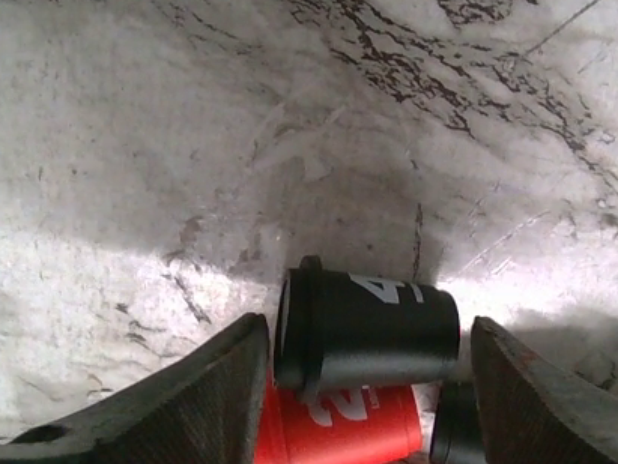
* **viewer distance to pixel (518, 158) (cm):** 14.4
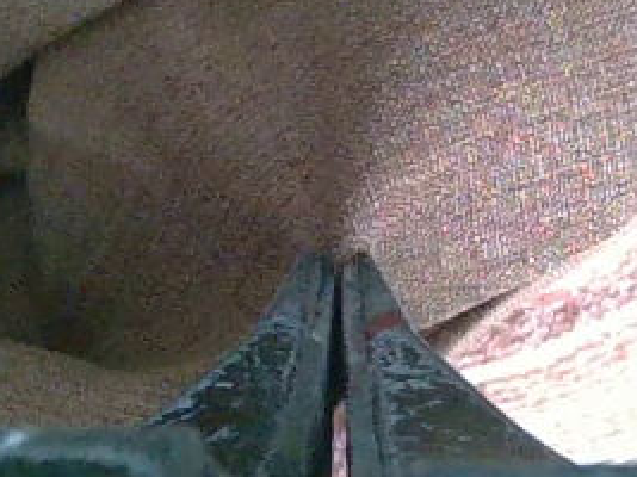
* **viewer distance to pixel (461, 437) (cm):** 8.0
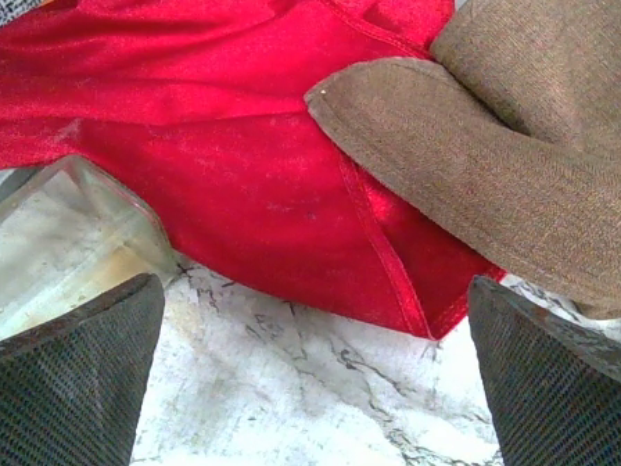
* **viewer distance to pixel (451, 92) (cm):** 26.9
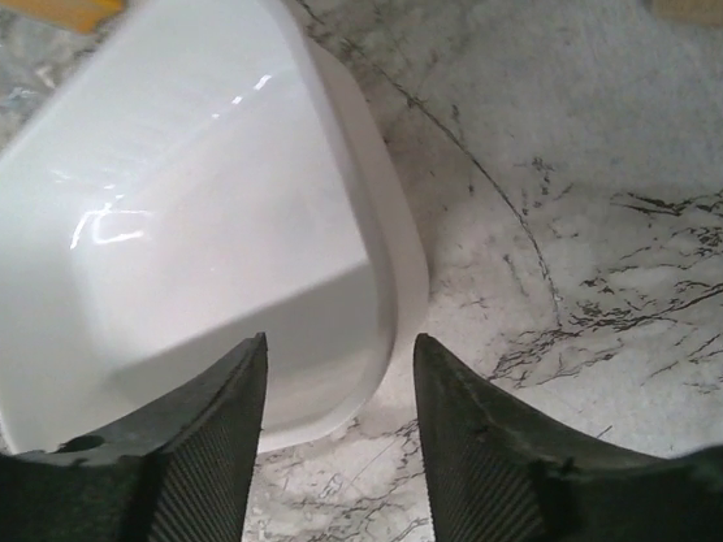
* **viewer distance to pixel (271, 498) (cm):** 25.8
